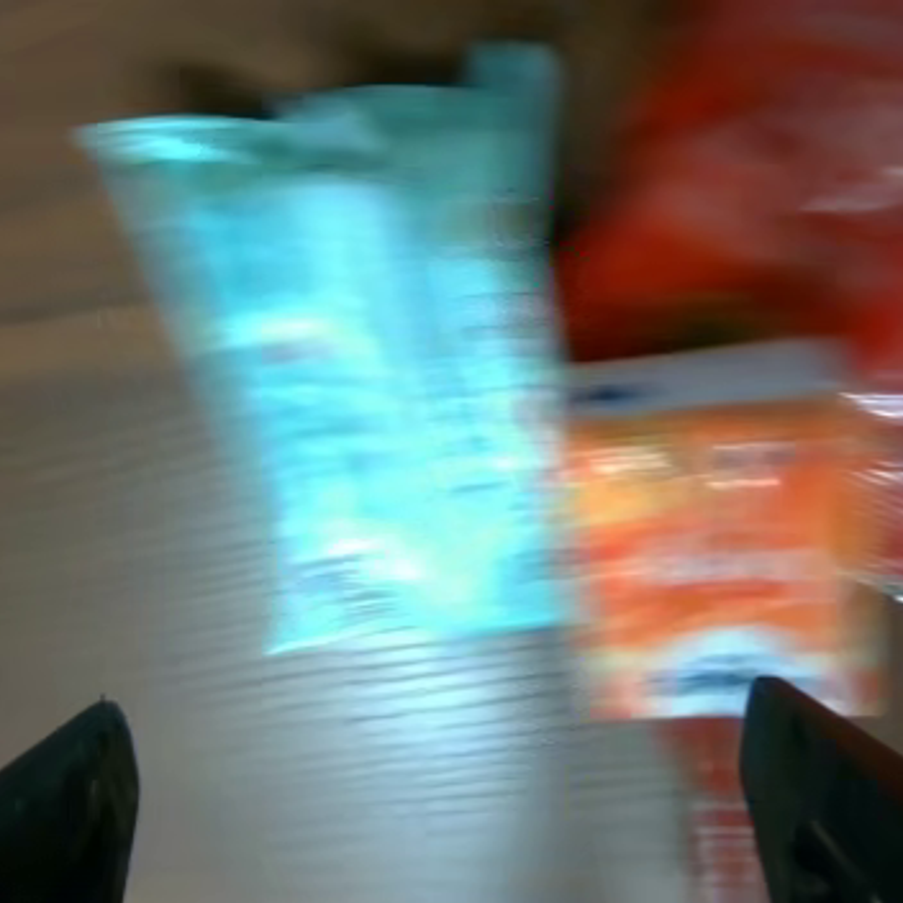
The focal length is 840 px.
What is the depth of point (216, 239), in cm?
15.8
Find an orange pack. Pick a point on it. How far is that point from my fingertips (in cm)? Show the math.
Where the fingertips would meet: at (416, 764), depth ≈ 9.5 cm
Orange pack: at (724, 529), depth ≈ 14.0 cm
Ahead = object depth - fingertip depth = 14.0 - 9.5 = 4.5 cm
Right of the fingertips ≈ 5.2 cm
Down from the fingertips ≈ -2.3 cm
Straight-line distance = √(ahead² + right² + down²) = √(4.5² + 5.2² + (-2.3)²) = 7.3 cm
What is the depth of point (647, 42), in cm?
16.1
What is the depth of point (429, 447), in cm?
16.1
